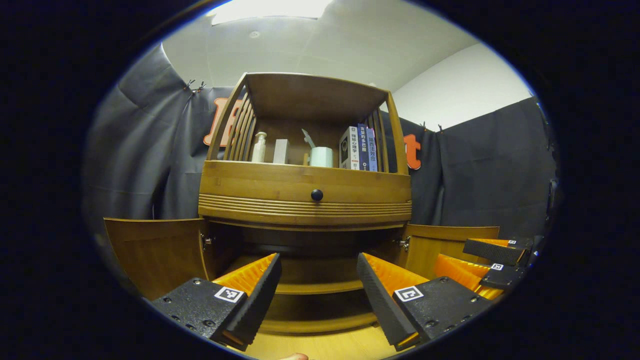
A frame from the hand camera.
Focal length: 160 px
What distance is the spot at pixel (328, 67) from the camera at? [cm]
159.9
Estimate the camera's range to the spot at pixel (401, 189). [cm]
36.8
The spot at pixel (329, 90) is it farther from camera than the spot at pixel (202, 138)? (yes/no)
no
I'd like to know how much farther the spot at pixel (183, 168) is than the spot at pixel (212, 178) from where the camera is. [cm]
24.8
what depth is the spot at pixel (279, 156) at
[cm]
63.1
